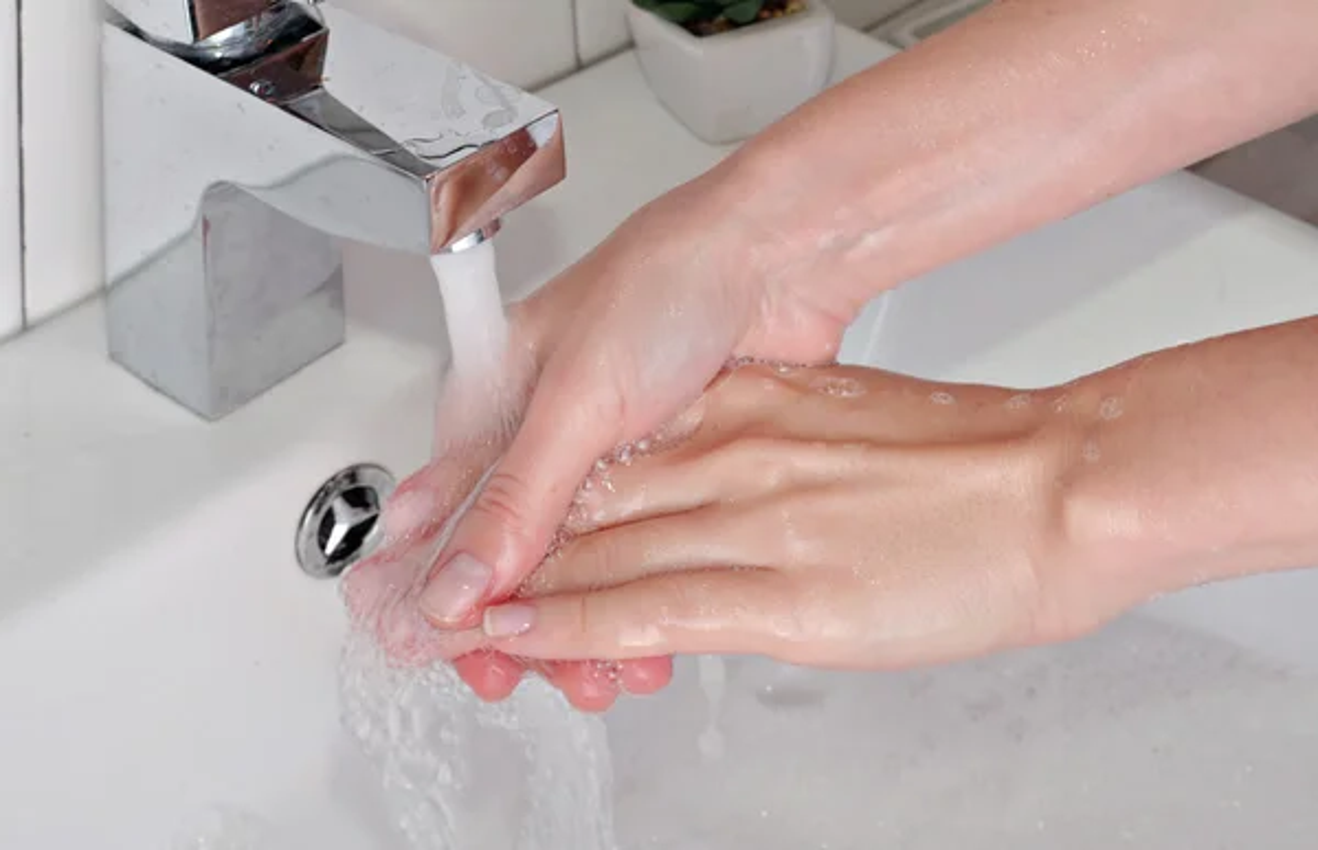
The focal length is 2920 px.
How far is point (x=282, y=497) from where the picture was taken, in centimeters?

roughly 70.3 cm

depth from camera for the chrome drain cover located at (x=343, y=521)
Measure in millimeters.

roughly 724 mm

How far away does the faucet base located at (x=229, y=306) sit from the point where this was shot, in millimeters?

roughly 690 mm

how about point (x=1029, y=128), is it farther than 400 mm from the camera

yes

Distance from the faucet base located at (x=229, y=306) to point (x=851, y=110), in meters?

roughly 0.154 m

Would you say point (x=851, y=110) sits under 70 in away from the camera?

yes

